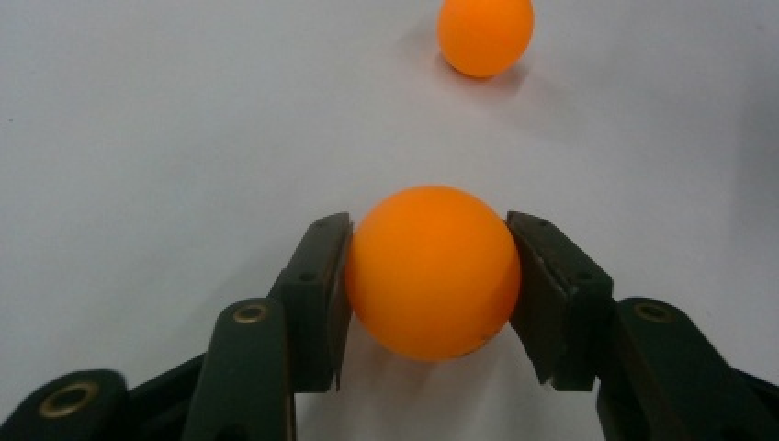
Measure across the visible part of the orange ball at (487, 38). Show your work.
Physical size ~ 3.7 cm
Endpoints: (438, 38), (530, 38)
Apparent size = 530 - 438 = 92 px
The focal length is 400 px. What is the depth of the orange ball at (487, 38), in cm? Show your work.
Distance = focal length * physical size / apparent size = 400 * 3.7 / 92 = 16.1 cm
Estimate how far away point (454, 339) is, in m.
0.072
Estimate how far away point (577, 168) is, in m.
0.158
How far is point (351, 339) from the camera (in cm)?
11.3
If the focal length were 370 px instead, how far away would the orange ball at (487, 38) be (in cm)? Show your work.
Distance = focal length * physical size / apparent size = 370 * 3.7 / 92 = 14.9 cm
